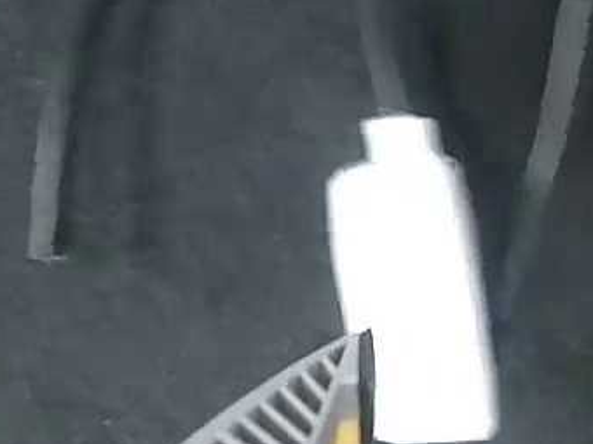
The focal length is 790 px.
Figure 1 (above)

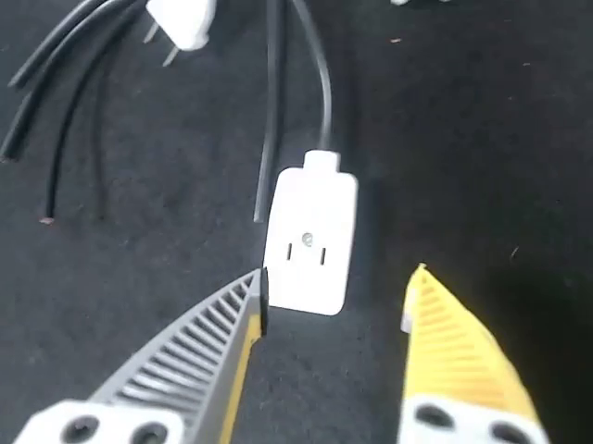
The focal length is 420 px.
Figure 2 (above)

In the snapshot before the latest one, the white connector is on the right.
